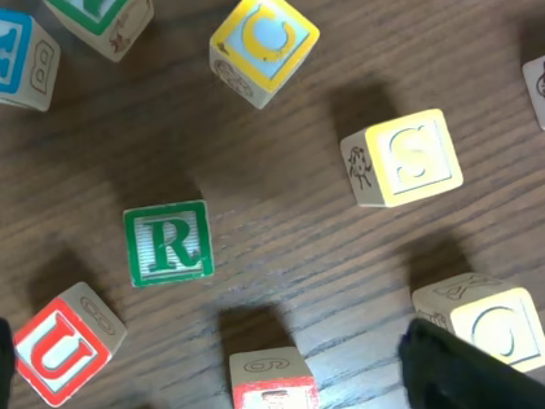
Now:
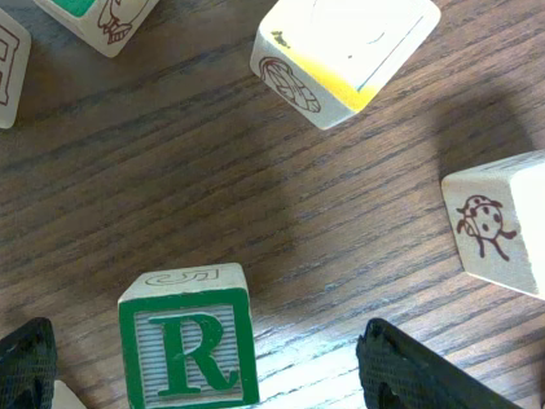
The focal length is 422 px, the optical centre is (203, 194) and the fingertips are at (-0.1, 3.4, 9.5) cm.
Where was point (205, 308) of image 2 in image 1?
[178, 214]
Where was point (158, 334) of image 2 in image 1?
[149, 232]
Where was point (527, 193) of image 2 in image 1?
[375, 141]
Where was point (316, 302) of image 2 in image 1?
[258, 226]
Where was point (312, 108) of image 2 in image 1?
[248, 93]
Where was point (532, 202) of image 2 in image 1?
[378, 145]
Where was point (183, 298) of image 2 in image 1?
[164, 209]
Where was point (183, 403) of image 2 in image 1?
[165, 275]
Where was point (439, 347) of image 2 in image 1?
[341, 256]
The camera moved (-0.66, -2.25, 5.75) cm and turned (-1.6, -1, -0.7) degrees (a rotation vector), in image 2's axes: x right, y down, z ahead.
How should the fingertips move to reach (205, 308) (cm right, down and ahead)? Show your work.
In image 1: (178, 214)
Lens distortion: small
With the camera's turn undone = (178, 214) rotated by (1.6, 1, 0.7) degrees = (185, 202)
Disparity in y = 202 - 308 = -106 px
Pixels from centre = 202 - 194 = 8 px
Depth = (focal length * move down - pixels from centre * move ahead) / disparity = (422 * (-2.25) - 8 * 5.75) / (-106) = (-949.5 - 46) / (-106) = -995.5 / (-106) = 9.4 cm
Right of the camera = (x - centre x) * depth / focal length = (205 - 203) * 9.4 / 422 = 0.0 cm
Down from the camera = (y - centre y) * depth / focal length = (308 - 194) * 9.4 / 422 = 2.5 cm
From the fingertips = (right, down, depth) - fingertips = (0.0, 2.5, 9.4) - (-0.1, 3.4, 9.5) = (0.1, -0.9, -0.1) cm
Would the fingertips close on that exact spot? yes
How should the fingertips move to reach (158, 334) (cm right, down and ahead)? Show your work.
In image 1: (149, 232)
Lens distortion: small
With the camera's turn undone = (149, 232) rotated by (1.6, 1, 0.7) degrees = (156, 219)
Disparity in y = 219 - 334 = -115 px
Pixels from centre = 219 - 194 = 25 px
Depth = (focal length * move down - pixels from centre * move ahead) / disparity = (422 * (-2.25) - 25 * 5.75) / (-115) = (-949.5 - 143.75) / (-115) = -1093.25 / (-115) = 9.5 cm
Right of the camera = (x - centre x) * depth / focal length = (158 - 203) * 9.5 / 422 = -1.0 cm
Down from the camera = (y - centre y) * depth / focal length = (334 - 194) * 9.5 / 422 = 3.2 cm
From the fingertips = (right, down, depth) - fingertips = (-1.0, 3.2, 9.5) - (-0.1, 3.4, 9.5) = (-0.9, -0.2, 0.0) cm
Would the fingertips close on that exact spot? yes
